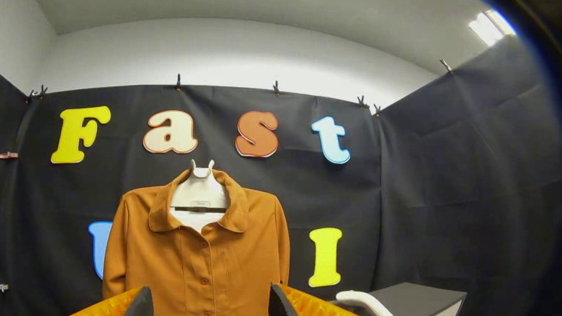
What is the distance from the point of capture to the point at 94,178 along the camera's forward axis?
74.5cm

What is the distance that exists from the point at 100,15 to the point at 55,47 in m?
0.523

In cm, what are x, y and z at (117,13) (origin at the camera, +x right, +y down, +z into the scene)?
(-127.5, -158.4, 144.2)

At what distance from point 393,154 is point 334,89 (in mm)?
944

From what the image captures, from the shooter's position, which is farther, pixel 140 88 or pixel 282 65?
pixel 282 65

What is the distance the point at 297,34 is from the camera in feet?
7.267

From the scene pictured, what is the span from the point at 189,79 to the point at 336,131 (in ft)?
2.705

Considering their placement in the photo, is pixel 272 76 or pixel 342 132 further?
pixel 272 76

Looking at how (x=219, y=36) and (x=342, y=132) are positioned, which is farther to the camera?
(x=219, y=36)

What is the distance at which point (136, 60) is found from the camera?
1441 millimetres

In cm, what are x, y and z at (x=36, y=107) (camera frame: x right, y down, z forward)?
(-112.0, -34.8, 70.6)

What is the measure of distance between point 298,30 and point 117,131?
2.190 metres

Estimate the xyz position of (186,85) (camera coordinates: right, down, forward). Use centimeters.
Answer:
(-44.1, -42.8, 109.7)

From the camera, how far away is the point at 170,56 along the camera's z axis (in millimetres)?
1562

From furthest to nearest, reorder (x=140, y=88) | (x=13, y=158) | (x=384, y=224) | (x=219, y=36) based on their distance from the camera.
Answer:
1. (x=219, y=36)
2. (x=384, y=224)
3. (x=140, y=88)
4. (x=13, y=158)

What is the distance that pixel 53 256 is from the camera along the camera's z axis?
1.784ft

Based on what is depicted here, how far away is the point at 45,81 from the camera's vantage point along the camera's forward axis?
42.98 inches

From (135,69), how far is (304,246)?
1.670 metres

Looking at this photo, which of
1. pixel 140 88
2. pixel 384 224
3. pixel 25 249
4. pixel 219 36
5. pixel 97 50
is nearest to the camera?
pixel 25 249

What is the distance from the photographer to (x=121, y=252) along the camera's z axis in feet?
1.339

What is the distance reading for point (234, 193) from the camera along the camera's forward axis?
0.544 m

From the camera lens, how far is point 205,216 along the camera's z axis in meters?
0.513

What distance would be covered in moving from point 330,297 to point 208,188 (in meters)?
0.901
